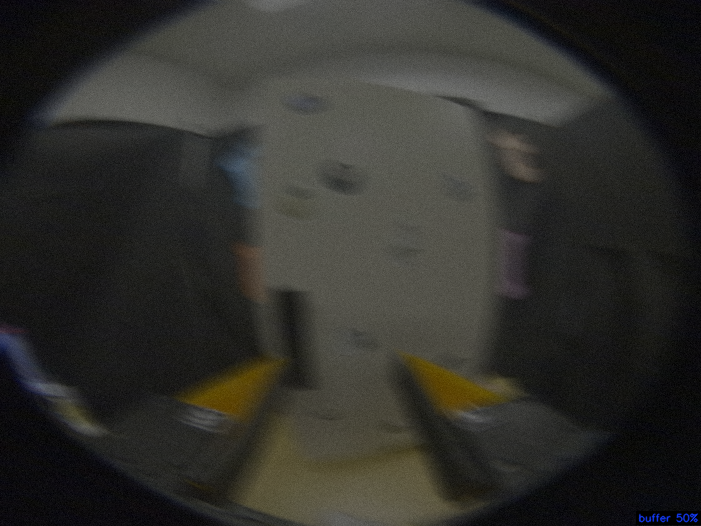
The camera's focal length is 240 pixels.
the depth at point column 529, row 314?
76.6 centimetres.
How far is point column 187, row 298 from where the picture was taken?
Somewhere near 85.9 centimetres.
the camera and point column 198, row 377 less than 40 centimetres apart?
No
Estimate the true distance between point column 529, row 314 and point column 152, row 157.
Estimated: 177.2 centimetres.
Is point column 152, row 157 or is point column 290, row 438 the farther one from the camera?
Point column 152, row 157 is deeper.
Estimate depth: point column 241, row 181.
Roughly 92.9 centimetres from the viewpoint.
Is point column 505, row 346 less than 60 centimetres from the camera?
No
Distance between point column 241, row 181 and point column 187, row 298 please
Estimated: 64.1 centimetres.
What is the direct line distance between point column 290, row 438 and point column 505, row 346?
Close to 91.0 centimetres.
